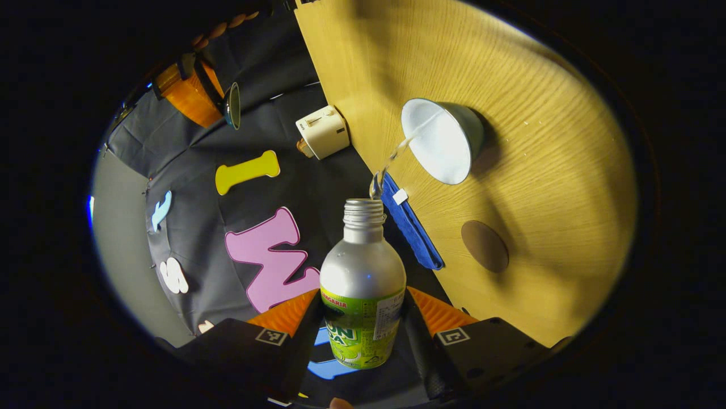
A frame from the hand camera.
Operator: How far off is the surface at 249,108 from whoever took this picture?
Robot: 39.9 cm
Operator: Say how far the surface at 247,154 is from the surface at 249,108.
Robot: 17.8 cm
Operator: the depth at the surface at 247,154?
Robot: 49.1 cm
Operator: does the surface at 239,159 sit closer to the lens than the surface at 394,289 does
(yes/no)
Robot: no
